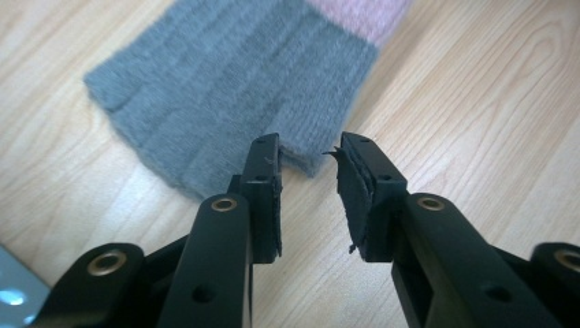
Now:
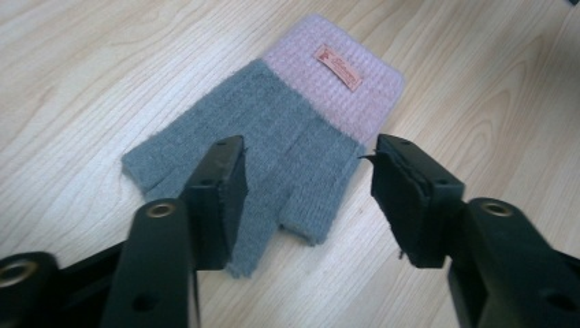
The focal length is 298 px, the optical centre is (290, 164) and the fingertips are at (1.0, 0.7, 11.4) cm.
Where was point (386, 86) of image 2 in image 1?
out of view
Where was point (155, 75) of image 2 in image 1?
out of view
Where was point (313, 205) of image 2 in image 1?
[308, 121]
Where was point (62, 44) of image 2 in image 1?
out of view
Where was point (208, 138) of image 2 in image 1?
[180, 49]
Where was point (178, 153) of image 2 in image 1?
[146, 69]
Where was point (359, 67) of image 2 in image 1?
out of view
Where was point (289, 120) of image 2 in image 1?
[274, 17]
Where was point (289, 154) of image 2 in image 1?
[277, 60]
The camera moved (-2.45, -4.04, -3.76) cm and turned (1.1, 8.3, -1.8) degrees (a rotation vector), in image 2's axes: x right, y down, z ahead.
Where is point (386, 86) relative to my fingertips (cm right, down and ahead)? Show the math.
In image 1: out of view, so can't triangulate
Depth: about 17.7 cm
Right of the camera = (x - centre x) * depth / focal length = (386 - 290) * 17.7 / 298 = 5.7 cm
Down from the camera = (y - centre y) * depth / focal length = (86 - 164) * 17.7 / 298 = -4.6 cm
Offset = (right, down, depth) - fingertips = (5.7, -4.6, 17.7) - (1.0, 0.7, 11.4) = (4.7, -5.3, 6.3) cm
Between the fingers? no
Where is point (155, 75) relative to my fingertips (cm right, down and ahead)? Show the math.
In image 1: out of view, so can't triangulate
Depth: about 19.4 cm
Right of the camera = (x - centre x) * depth / focal length = (155 - 290) * 19.4 / 298 = -8.8 cm
Down from the camera = (y - centre y) * depth / focal length = (75 - 164) * 19.4 / 298 = -5.8 cm
Offset = (right, down, depth) - fingertips = (-8.8, -5.8, 19.4) - (1.0, 0.7, 11.4) = (-9.8, -6.5, 8.0) cm
Between the fingers? no
